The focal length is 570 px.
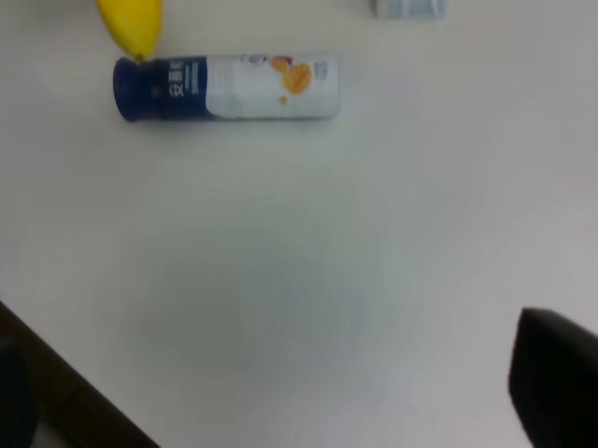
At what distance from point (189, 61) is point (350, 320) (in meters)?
0.23

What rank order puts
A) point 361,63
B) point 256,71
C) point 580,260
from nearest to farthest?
1. point 580,260
2. point 256,71
3. point 361,63

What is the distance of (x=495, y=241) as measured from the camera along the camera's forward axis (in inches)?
15.77

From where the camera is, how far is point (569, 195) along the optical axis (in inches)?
16.35

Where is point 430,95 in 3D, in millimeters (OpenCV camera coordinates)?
(101, -113, 464)

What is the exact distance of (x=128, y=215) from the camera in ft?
1.38

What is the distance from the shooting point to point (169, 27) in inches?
20.12

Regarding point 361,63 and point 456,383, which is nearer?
point 456,383

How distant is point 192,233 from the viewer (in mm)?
412

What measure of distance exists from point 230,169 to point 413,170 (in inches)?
5.46

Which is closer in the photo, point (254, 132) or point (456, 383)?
point (456, 383)

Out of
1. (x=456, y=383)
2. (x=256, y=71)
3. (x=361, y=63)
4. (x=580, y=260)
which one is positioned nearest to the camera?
(x=456, y=383)

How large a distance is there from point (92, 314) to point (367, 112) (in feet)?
0.83

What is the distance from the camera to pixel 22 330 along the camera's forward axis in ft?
1.25

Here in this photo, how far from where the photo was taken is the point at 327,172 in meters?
0.43

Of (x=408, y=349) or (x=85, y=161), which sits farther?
(x=85, y=161)

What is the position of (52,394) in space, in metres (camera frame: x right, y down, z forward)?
(-0.158, 0.099, 0.362)

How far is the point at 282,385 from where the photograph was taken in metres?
0.36

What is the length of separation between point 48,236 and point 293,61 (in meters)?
0.22

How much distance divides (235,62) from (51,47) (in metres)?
0.19

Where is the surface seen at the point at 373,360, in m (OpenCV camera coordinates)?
(0.043, 0.079, 0.364)

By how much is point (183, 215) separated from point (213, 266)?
0.160 feet

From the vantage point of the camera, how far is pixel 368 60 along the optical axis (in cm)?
48.4
